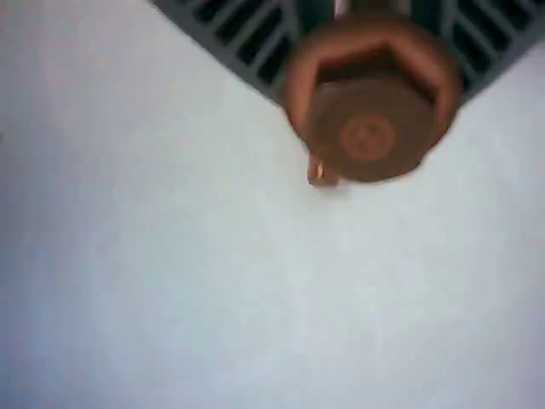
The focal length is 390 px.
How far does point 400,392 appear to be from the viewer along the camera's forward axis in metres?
0.28

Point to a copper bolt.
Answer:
[368, 106]

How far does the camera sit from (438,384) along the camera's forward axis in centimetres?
27.8
